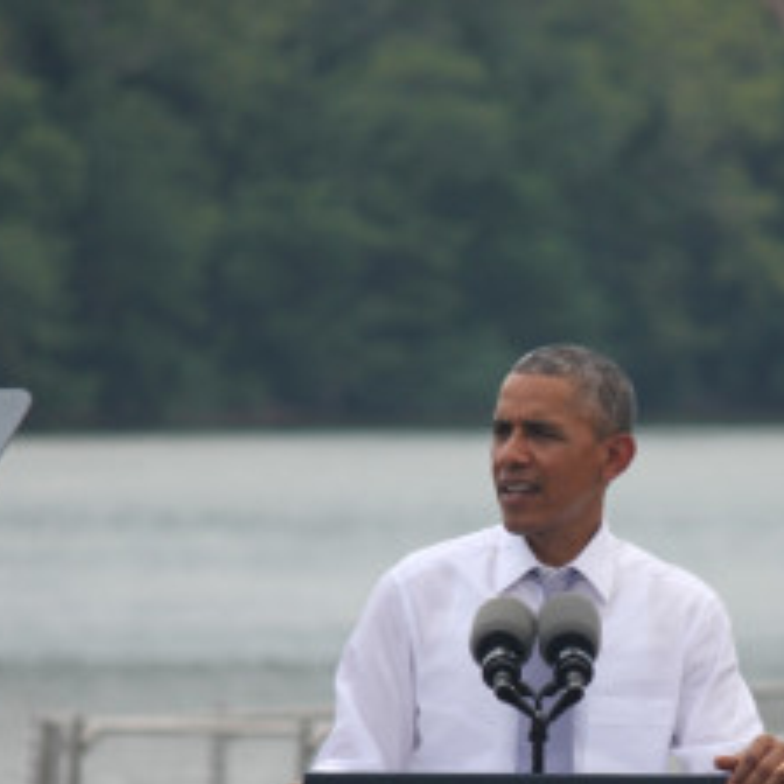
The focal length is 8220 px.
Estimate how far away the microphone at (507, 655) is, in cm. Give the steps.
Edge pixels: (509, 594), (498, 698)
Actual size across the line of sight ≈ 16.4 cm
Size in pixels = √((509 − 498)² + (698 − 594)²) = 105 px
Distance from the camera = focal length × actual size ÷ size in pixels = 8220 × 16.4 ÷ 105 = 1283.9 cm
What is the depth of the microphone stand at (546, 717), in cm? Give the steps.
Edge pixels: (584, 668), (530, 773)
Actual size across the line of sight ≈ 18.9 cm
Size in pixels = √((584 − 530)² + (773 − 668)²) = 118 px
Distance from the camera = focal length × actual size ÷ size in pixels = 8220 × 18.9 ÷ 118 = 1316.6 cm
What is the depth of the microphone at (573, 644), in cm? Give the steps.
Edge pixels: (576, 588), (576, 699)
Actual size across the line of sight ≈ 17.4 cm
Size in pixels = 699 − 588 = 111 px
Distance from the camera = focal length × actual size ÷ size in pixels = 8220 × 17.4 ÷ 111 = 1288.5 cm
